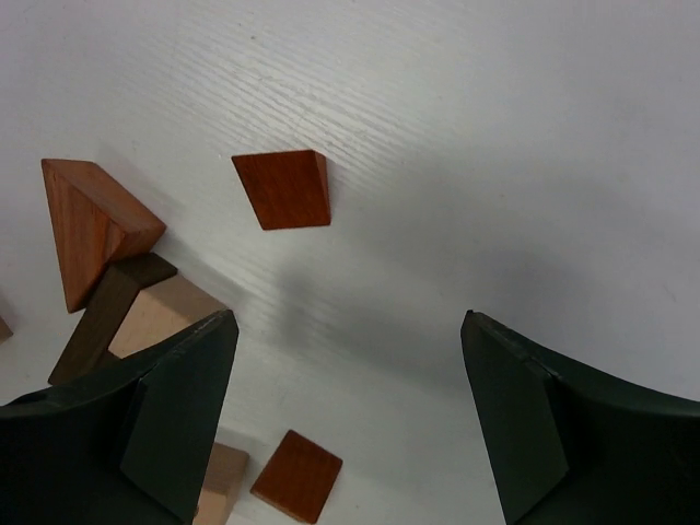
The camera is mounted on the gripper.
Input: What's the depth of the point at (337, 378) in this frame? (in cm) Digits only.
Output: 19.0
Input: If you stretched a string from the point at (217, 206) straight to the red-brown wedge located at (281, 187), how long would it be? (in cm) Digits only.
Output: 3.7
Input: Tell me the distance from the viewpoint to the red-brown wedge located at (281, 187). (in cm) Digits only.
Output: 15.9
